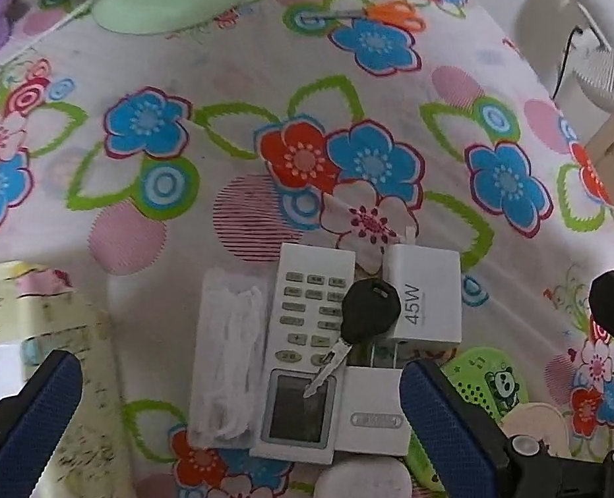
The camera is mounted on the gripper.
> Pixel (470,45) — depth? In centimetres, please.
36.0 centimetres, roughly.
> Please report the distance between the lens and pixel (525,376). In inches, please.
Depth: 9.3 inches.
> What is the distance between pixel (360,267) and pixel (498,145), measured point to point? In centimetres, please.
Around 17.1 centimetres, point to point.
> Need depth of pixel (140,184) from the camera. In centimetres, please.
About 26.4 centimetres from the camera.
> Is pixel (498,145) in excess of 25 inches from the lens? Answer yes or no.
No
